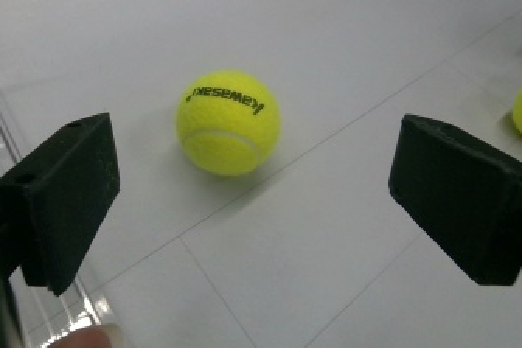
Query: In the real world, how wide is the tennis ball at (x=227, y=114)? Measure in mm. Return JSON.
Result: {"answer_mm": 61}
